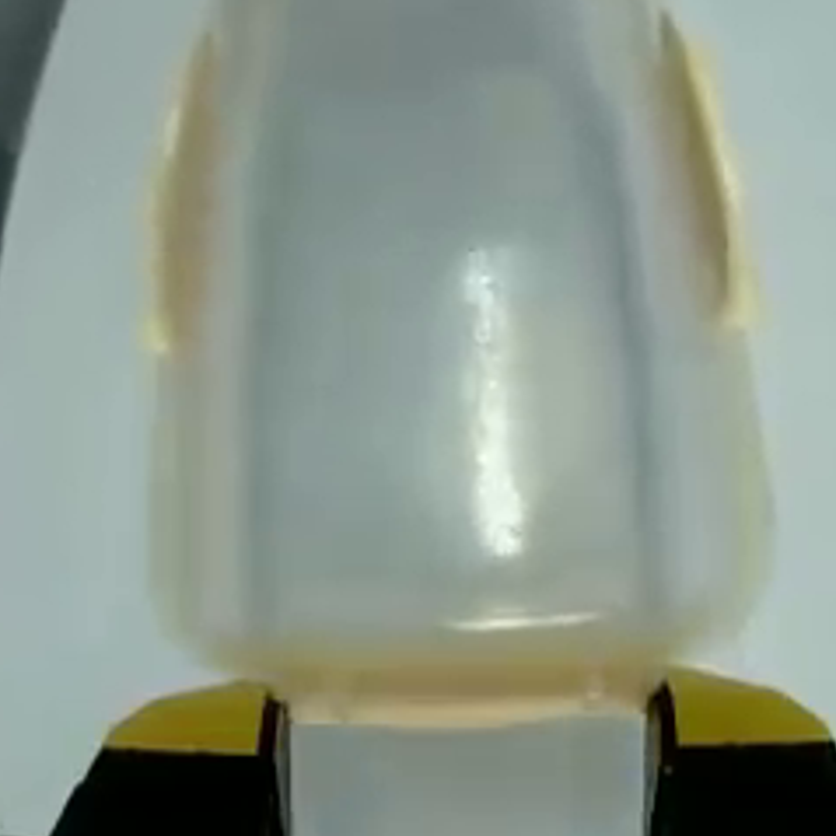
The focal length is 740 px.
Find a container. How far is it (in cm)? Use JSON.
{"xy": [463, 456], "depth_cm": 17.2}
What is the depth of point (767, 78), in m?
0.240
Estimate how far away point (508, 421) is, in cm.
17.5
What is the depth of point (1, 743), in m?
0.167
